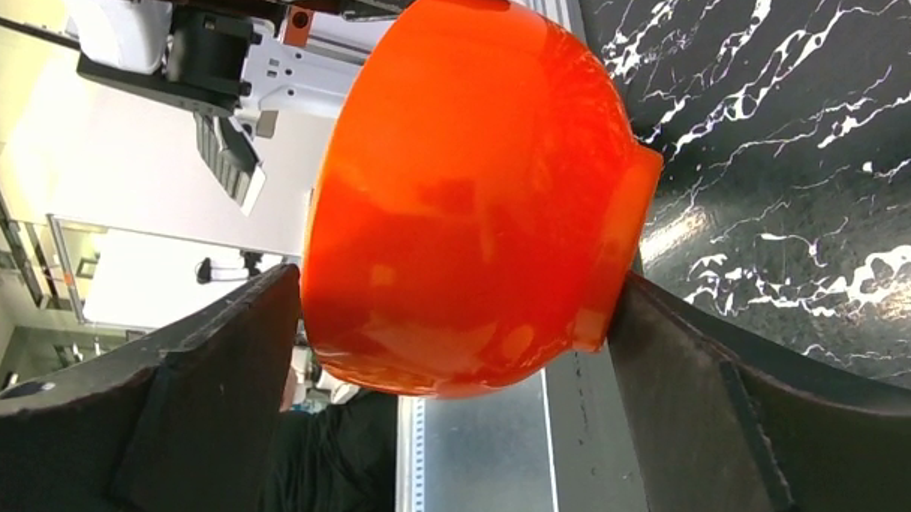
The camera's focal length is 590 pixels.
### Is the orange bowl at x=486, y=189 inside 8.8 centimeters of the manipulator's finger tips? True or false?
True

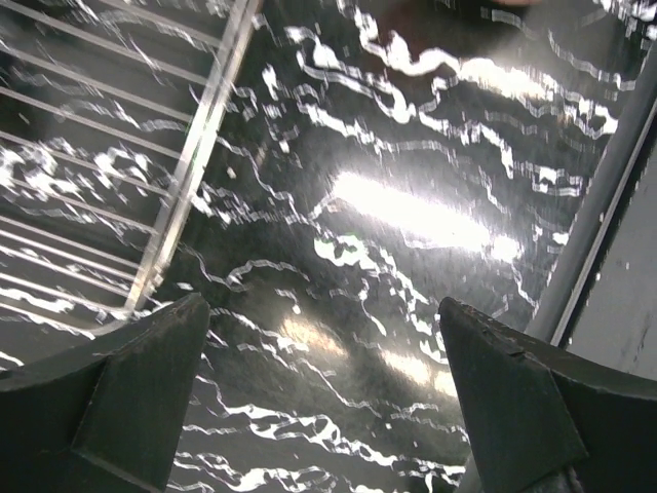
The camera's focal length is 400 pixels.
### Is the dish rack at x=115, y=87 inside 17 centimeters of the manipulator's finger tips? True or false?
False

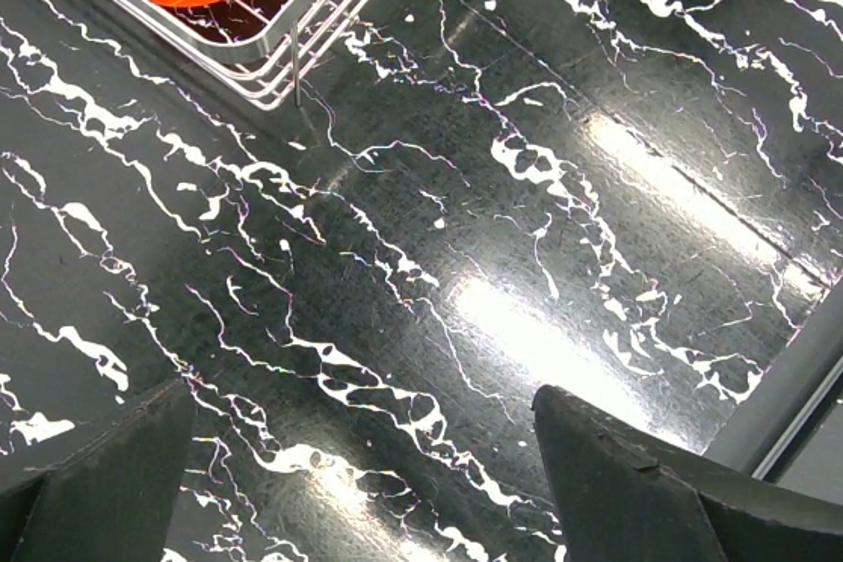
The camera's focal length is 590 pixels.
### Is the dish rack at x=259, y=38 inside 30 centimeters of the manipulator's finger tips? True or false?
True

